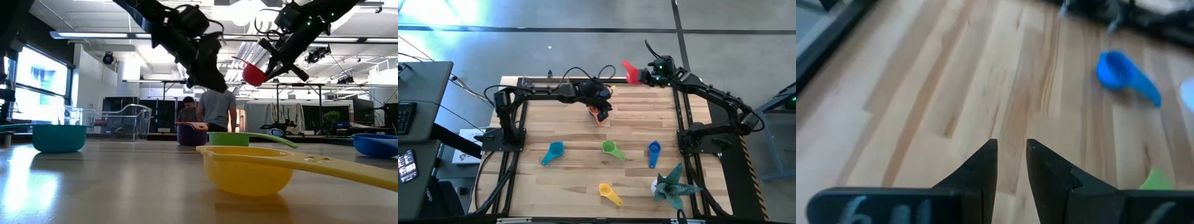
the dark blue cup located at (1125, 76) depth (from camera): 32.7 cm
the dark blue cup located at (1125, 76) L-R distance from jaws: right by 20.0 cm
